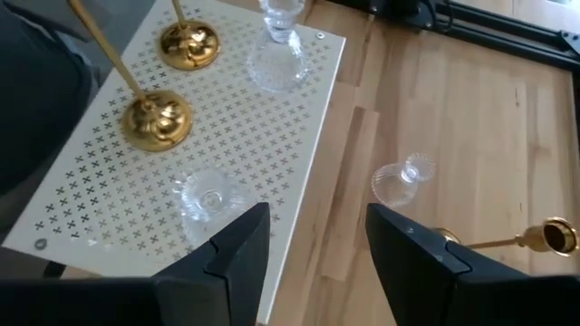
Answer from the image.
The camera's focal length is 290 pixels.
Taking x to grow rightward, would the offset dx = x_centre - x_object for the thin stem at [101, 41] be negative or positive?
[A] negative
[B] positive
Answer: B
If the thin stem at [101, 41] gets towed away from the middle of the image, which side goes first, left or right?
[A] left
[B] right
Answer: A
